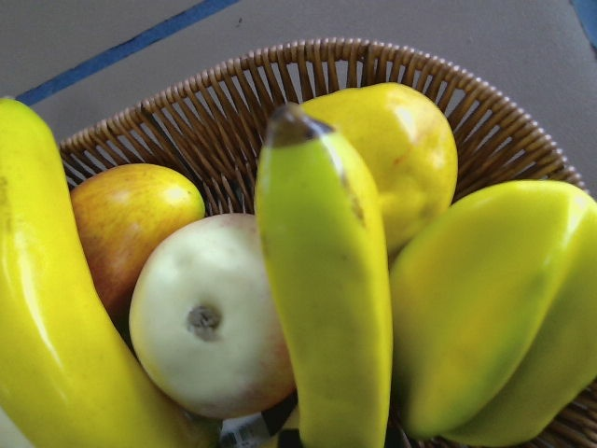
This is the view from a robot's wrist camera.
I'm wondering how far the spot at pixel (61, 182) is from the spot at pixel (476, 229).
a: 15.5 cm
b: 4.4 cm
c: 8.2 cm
a: 15.5 cm
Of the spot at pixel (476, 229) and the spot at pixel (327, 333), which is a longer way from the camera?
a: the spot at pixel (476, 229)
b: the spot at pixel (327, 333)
a: the spot at pixel (476, 229)
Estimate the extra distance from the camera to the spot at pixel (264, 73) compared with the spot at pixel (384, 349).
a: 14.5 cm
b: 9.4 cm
b: 9.4 cm
